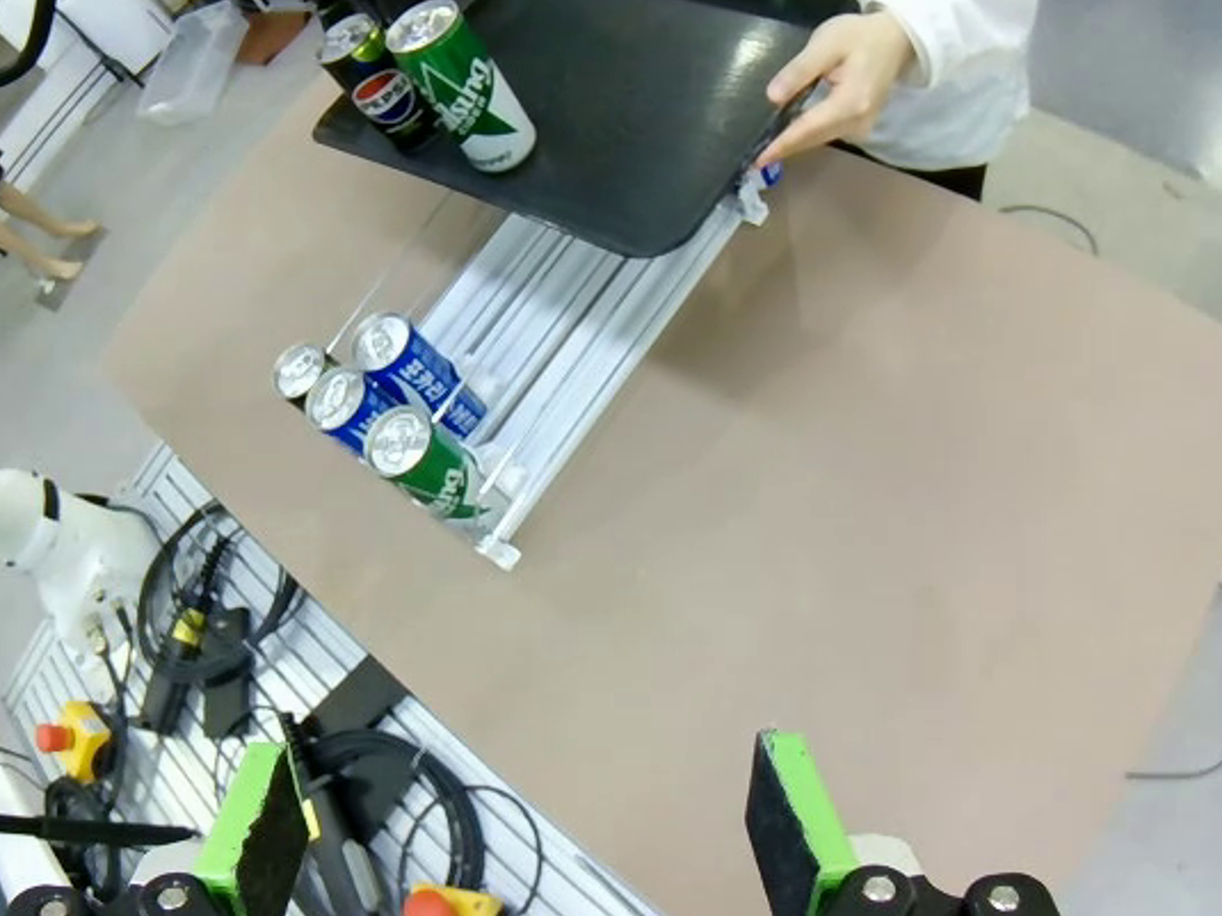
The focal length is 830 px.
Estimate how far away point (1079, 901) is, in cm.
106.0
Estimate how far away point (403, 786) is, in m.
0.767
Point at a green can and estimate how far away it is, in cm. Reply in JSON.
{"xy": [412, 451], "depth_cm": 54.6}
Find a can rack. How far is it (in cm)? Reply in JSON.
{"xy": [549, 318], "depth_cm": 71.6}
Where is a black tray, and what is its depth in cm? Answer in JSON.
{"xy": [640, 60], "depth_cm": 56.2}
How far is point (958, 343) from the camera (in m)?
0.572
